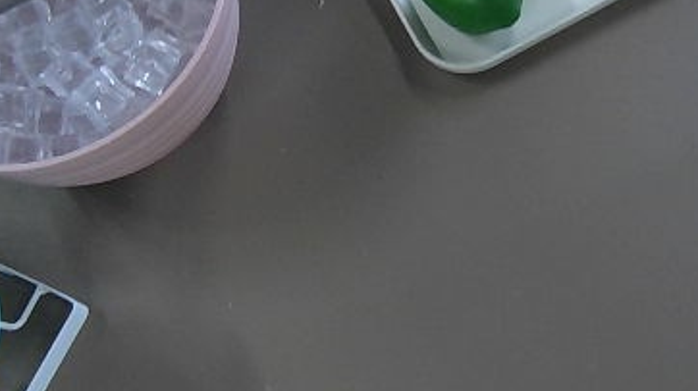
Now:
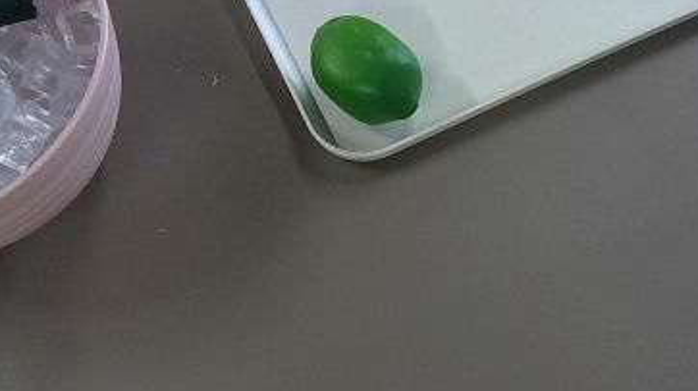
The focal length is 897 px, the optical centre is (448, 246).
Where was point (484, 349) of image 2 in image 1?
[595, 249]
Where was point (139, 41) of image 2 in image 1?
out of view
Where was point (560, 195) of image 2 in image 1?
[664, 96]
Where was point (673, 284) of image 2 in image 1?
out of view
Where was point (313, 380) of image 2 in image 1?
[432, 283]
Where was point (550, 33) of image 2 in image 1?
out of view
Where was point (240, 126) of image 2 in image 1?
[348, 45]
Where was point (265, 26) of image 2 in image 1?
out of view
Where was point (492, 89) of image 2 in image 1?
out of view
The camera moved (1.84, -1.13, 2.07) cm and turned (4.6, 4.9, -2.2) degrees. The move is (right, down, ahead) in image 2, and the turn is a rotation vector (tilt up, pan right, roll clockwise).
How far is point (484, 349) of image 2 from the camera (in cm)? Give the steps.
Match in image 1: (595, 249)
Lens distortion: small
Corrected for the turn = (595, 249) rotated by (-4.6, -4.9, 2.2) degrees = (516, 325)
Shift in x = 516 − 484 = 32 px
Pixels from centre = 516 − 448 = 68 px
Depth = (focal length × move right − pixels from centre × move ahead) / shift = (897 × 1.84 − 68 × 2.07) / 32 = (1650.48 − 140.76) / 32 = 1509.72 / 32 = 47.2 cm
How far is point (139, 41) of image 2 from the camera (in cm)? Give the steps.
Match in image 1: out of view, so can't triangulate
Depth ≈ 54.5 cm
